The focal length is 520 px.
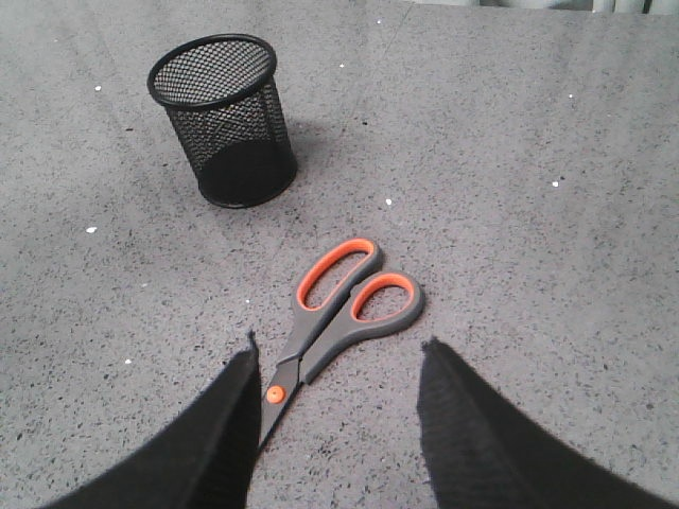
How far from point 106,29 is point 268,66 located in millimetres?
399

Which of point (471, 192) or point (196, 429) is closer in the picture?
point (196, 429)

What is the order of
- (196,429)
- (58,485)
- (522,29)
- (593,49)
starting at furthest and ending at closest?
(522,29)
(593,49)
(58,485)
(196,429)

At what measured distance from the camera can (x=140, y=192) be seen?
1.409 ft

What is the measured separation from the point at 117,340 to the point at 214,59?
0.21 metres

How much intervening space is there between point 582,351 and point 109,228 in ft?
1.12

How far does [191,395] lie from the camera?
303mm

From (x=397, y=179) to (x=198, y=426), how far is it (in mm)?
338

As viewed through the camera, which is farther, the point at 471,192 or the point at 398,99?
the point at 398,99

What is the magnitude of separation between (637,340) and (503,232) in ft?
0.34

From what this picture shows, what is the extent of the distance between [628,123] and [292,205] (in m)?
0.27

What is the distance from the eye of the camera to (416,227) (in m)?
0.37

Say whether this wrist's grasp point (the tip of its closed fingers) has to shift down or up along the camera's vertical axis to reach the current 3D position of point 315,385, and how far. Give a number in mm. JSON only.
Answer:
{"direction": "down", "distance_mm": 50}

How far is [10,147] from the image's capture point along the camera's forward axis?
19.48 inches

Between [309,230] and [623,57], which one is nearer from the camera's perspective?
[309,230]

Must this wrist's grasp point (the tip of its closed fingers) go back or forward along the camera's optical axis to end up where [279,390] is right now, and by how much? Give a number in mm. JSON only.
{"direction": "forward", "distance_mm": 174}

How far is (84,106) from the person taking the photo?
1.734ft

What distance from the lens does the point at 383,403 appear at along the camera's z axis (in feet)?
0.94

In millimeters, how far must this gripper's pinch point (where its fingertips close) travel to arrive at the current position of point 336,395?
184

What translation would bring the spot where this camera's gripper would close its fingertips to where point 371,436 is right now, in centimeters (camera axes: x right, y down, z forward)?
(1.4, 7.0, 15.8)

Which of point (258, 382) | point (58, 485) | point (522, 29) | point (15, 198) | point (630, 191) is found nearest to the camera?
point (258, 382)

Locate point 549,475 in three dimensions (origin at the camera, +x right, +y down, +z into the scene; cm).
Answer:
(2.6, 2.9, 6.6)

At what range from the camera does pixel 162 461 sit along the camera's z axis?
72mm

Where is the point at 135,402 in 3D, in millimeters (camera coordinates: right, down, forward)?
(-121, 93, 305)

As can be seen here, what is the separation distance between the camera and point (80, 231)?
40.7cm

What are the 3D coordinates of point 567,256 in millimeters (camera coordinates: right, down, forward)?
(144, 8, 336)

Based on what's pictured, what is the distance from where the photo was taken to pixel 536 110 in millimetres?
438
